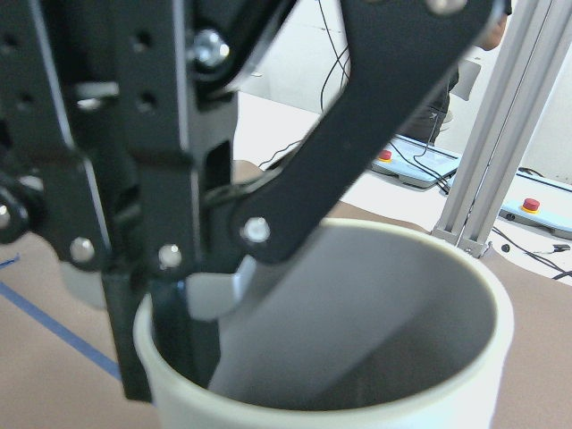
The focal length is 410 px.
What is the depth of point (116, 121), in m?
0.086
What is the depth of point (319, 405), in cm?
16.8
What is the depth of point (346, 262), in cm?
14.9
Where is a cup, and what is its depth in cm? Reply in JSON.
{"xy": [382, 330], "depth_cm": 15.1}
